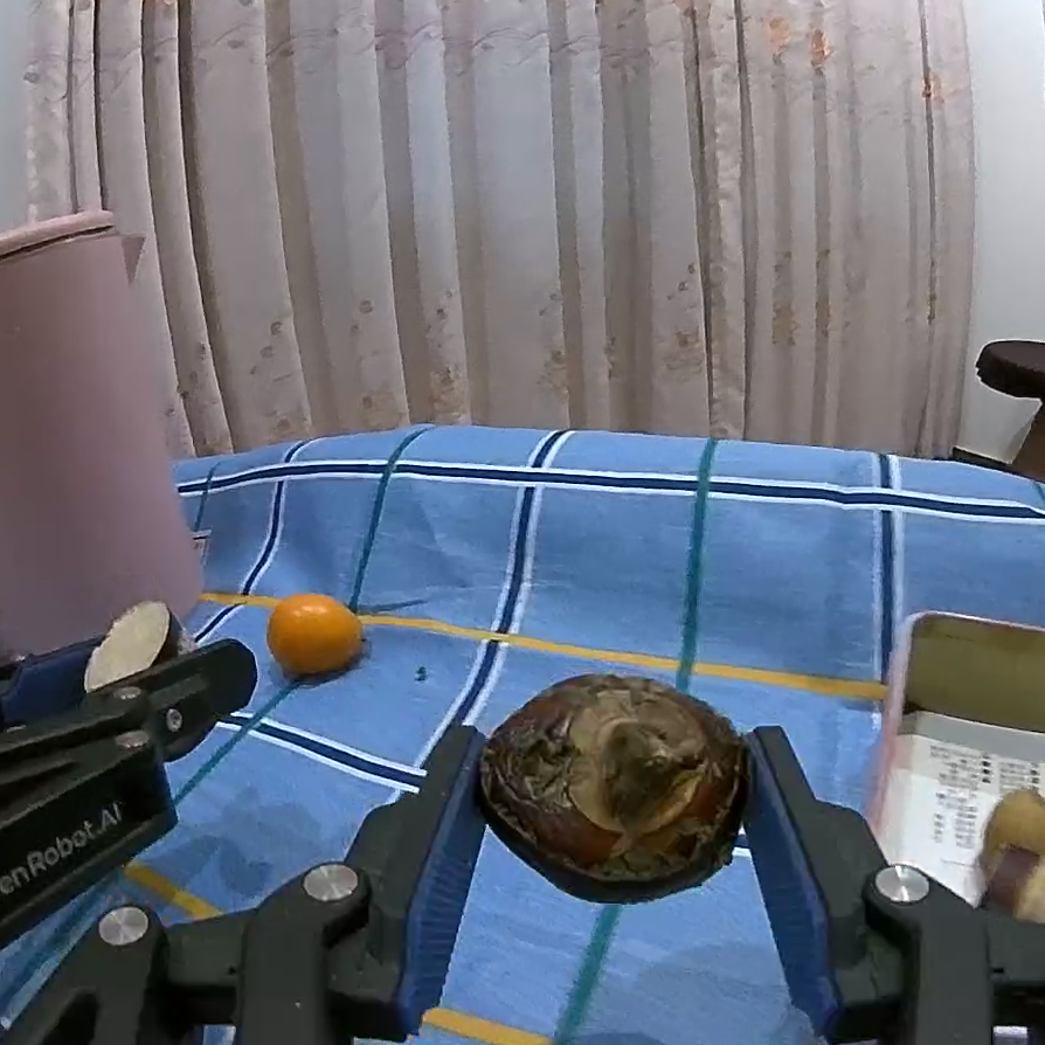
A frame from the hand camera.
If the small tan fruit seen at (x=1023, y=825) were moved to exactly where the dark brown mangosteen seen at (x=614, y=784) is, would it look smaller in the photo?
Answer:
No.
Is this statement true or false: the small tan fruit seen at (x=1023, y=825) is not to the right of the dark brown mangosteen seen at (x=614, y=784)?
Answer:
False.
Shove the small tan fruit seen at (x=1023, y=825) toward the dark brown mangosteen seen at (x=614, y=784): does it go left or right in this picture?
Answer:
Left.
